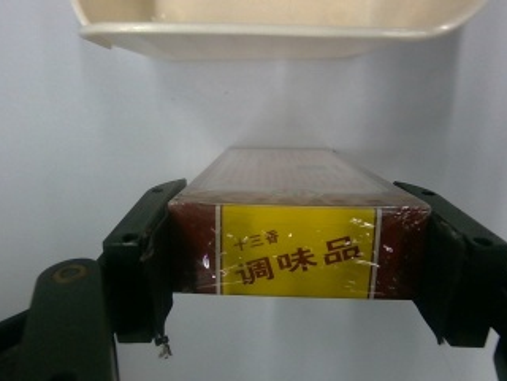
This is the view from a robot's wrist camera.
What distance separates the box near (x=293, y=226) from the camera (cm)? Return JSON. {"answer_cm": 7.1}
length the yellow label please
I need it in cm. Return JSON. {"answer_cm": 3.2}
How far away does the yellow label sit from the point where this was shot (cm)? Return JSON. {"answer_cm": 7.2}
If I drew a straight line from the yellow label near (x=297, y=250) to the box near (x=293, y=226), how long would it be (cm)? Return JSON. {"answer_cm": 0.5}
